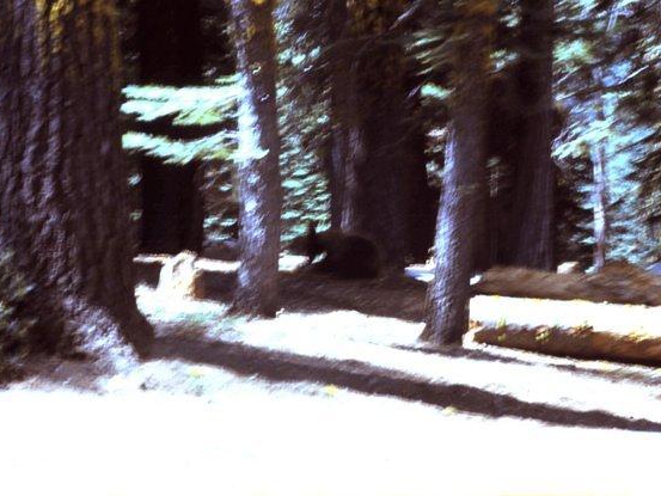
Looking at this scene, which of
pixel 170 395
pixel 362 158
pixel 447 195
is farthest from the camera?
pixel 362 158

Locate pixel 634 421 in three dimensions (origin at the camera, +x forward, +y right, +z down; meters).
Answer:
(9.16, 2.91, 1.66)

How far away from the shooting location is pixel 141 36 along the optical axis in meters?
19.5

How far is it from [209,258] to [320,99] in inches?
218

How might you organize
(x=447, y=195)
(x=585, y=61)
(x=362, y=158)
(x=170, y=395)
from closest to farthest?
(x=170, y=395) < (x=447, y=195) < (x=585, y=61) < (x=362, y=158)

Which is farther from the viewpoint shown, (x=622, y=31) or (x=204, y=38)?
(x=204, y=38)

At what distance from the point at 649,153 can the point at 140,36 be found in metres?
10.6

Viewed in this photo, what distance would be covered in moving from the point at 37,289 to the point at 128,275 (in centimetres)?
86

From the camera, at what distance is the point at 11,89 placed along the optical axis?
8.58m

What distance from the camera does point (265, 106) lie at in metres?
12.1

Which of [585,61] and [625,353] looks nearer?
[625,353]

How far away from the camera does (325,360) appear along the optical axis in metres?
9.91

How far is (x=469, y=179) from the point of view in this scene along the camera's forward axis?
37.5ft

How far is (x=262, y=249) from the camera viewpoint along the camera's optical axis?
40.6ft

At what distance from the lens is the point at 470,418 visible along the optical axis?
8.38 metres

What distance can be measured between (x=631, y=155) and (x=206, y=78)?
10449 mm

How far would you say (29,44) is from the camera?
8.54 m

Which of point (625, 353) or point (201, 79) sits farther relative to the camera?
point (201, 79)

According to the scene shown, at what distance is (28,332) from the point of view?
8.32 m

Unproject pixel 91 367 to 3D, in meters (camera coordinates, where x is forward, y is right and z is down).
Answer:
(8.32, -2.10, 1.05)

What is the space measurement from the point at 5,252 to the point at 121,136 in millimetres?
1571

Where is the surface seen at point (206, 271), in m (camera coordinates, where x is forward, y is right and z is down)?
(16.46, -2.15, 0.41)

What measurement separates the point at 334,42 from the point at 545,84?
15.8 ft
